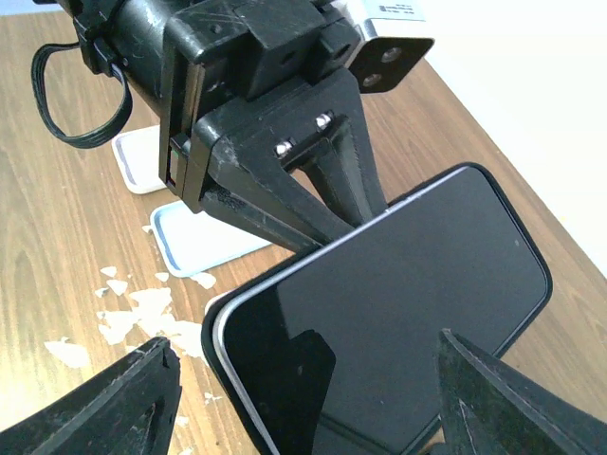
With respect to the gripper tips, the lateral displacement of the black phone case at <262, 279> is 14 mm left.
